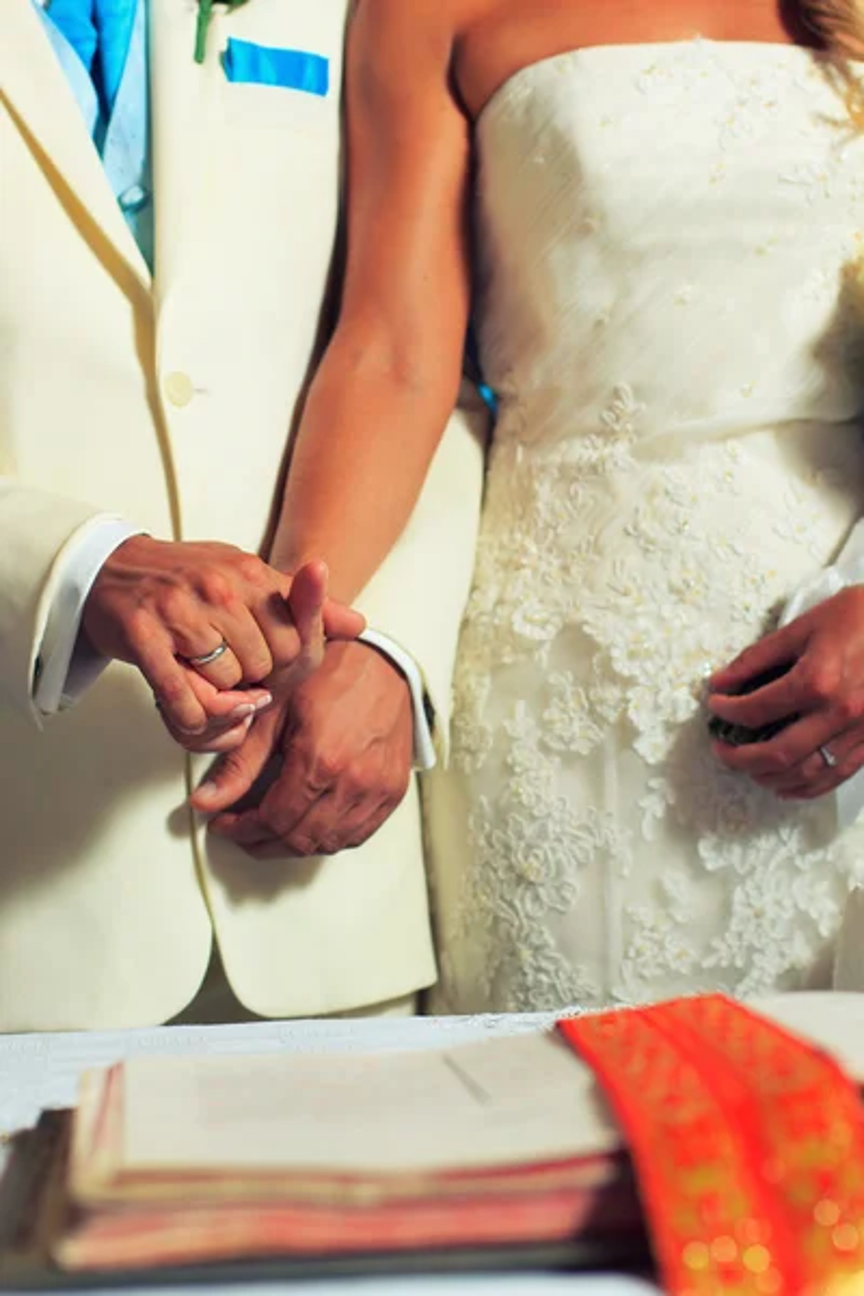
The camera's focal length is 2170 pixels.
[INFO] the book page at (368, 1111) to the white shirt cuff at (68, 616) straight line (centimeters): 55
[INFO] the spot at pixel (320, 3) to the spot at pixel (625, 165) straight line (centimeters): 29
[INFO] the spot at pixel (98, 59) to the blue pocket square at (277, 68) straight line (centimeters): 14
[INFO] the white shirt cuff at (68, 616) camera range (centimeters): 142
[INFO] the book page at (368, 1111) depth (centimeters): 97
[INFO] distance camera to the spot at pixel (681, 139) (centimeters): 166
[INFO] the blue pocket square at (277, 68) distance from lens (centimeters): 168
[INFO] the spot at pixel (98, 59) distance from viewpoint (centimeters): 168
